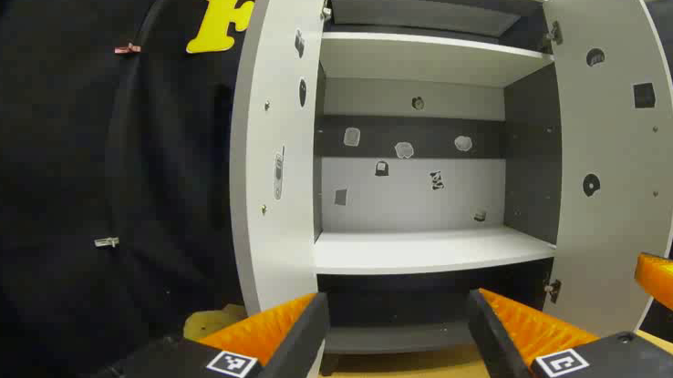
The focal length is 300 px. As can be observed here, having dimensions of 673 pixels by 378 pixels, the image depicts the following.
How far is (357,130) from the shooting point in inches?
28.64

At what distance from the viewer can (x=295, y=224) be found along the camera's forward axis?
0.358 m

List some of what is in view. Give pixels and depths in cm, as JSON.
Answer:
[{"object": "shoe cabinet", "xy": [433, 127], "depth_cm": 70.2}]

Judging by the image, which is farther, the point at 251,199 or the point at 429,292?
the point at 429,292

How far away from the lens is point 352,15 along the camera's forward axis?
61.6 centimetres

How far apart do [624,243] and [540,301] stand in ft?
0.909

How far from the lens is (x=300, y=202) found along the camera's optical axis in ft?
1.270

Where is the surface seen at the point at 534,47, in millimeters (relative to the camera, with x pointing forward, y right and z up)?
(464, 430, 356)

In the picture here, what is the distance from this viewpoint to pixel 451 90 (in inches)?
26.99

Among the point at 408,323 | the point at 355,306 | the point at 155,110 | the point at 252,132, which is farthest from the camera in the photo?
the point at 155,110

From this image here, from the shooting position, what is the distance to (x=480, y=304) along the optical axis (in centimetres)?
12.0

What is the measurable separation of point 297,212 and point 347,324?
368 mm

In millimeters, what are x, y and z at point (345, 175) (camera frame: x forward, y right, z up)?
(742, 22, 39)

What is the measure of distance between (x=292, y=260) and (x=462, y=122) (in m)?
0.597

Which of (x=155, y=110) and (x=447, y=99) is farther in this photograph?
(x=155, y=110)

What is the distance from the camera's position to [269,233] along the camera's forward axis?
0.260m

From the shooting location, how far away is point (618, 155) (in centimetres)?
27.9

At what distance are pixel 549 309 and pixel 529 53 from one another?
60.7cm
